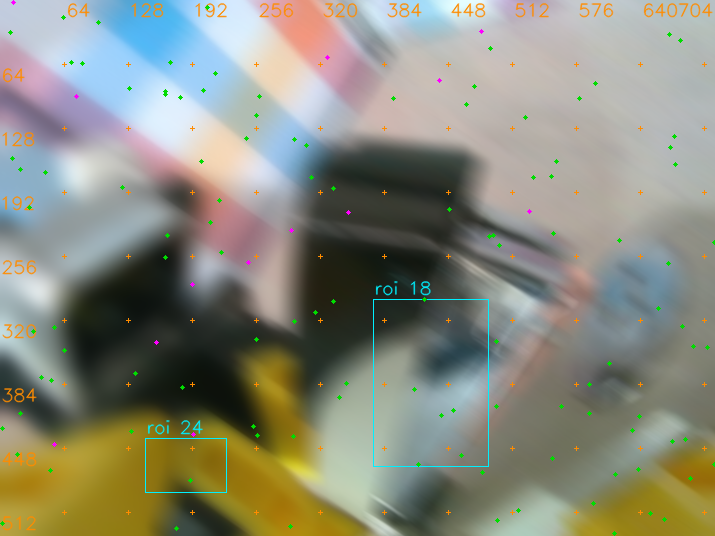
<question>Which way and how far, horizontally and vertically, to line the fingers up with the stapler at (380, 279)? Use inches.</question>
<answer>Shift it 0.1 inches to the right and 1.6 inches up.</answer>
